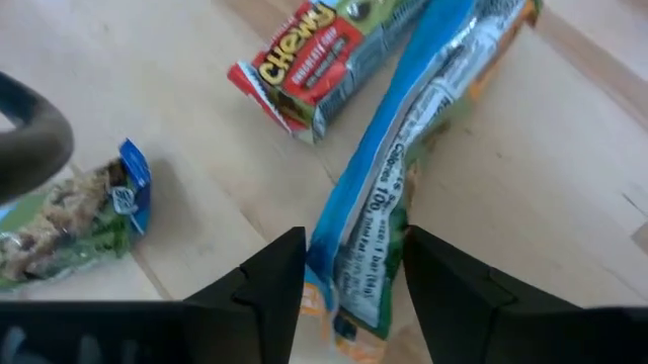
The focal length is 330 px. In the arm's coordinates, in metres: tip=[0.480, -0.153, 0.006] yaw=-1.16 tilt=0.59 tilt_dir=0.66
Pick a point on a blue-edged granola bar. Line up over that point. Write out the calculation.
Blue-edged granola bar: pixel (405, 192)
Where the gripper would land: (356, 242)
Gap right in the picture: about 0.015 m
Gap up in the picture: about 0.013 m
Picture right, in the arm's axes = (cos(yaw), sin(yaw)) = (cos(-1.16), sin(-1.16)) = (0.399, -0.917)
Picture up, in the arm's axes = (-sin(yaw), cos(yaw)) = (0.917, 0.399)
Move = gap right * picture right + gap up * picture up = 0.015 * (0.399, -0.917) + 0.013 * (0.917, 0.399) = (0.018, -0.009) m
Target = tip + move = (0.480, -0.153) + (0.018, -0.009) = (0.498, -0.162) m
Length of the move = sqrt(0.018^2 + (-0.009)^2) = 0.02012 m
Lined up already (within 0.02 m)? 0.02012 >= 0.02, so no
